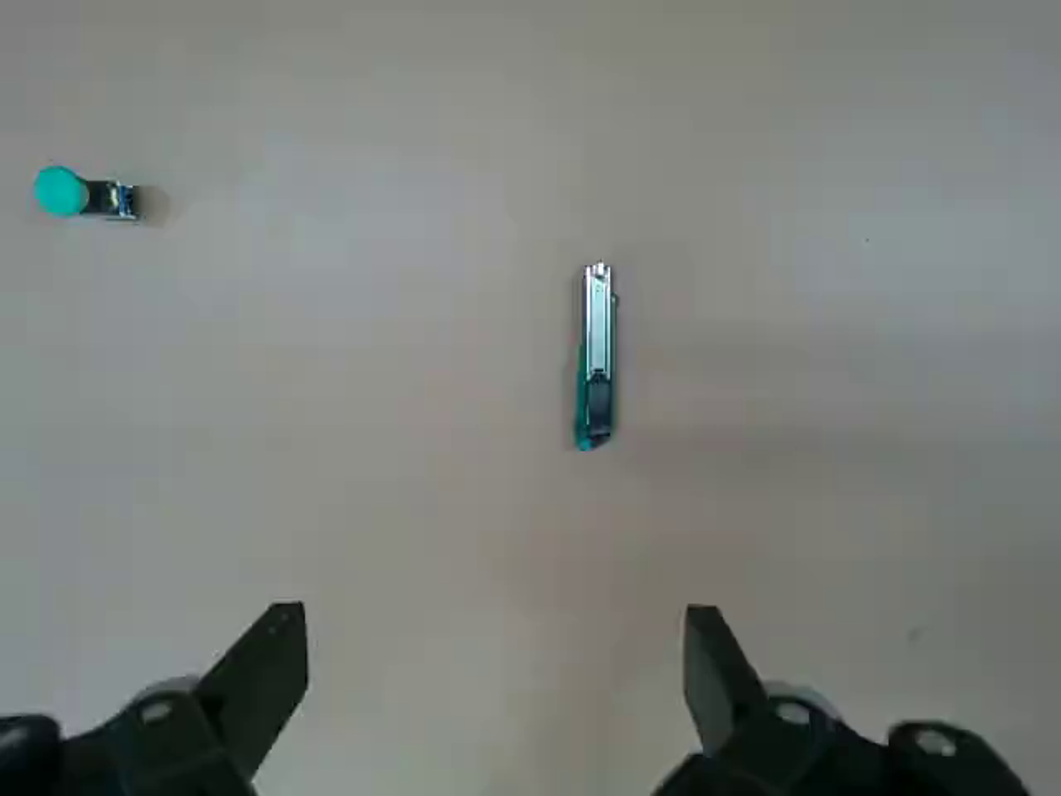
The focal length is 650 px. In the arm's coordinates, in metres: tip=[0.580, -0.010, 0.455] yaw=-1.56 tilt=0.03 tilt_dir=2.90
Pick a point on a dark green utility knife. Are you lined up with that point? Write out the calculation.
Dark green utility knife: pixel (594, 398)
Spot straight below the gripper: (537, 383)
Offset right in the picture ≈ 0.053 m
Offset up in the picture ≈ -0.012 m
Picture right, in the arm's axes = (cos(yaw), sin(yaw)) = (cos(-1.56), sin(-1.56)) = (0.011, -1.000)
Picture up, in the arm's axes = (-sin(yaw), cos(yaw)) = (1.000, 0.011)
Move = offset right · picture right + offset up · picture up = 0.053 · (0.011, -1.000) + (-0.012) · (1.000, 0.011) = (-0.011, -0.053) m
New position = tip + move = (0.580, -0.010) + (-0.011, -0.053) = (0.569, -0.063) m
Length of the move = √((-0.011)² + (-0.053)²) = 0.054 m
Lined up (within 0.02 m)? 0.054 ≥ 0.02, so no
